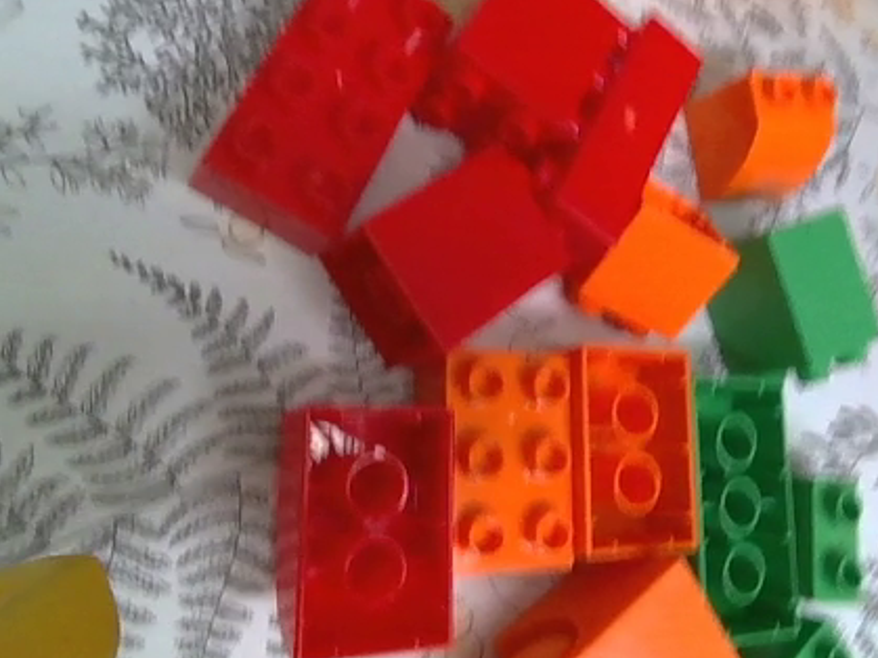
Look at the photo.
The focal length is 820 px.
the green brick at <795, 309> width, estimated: 0.044 m
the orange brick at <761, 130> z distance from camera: 0.223 m
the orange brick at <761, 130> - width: 0.040 m
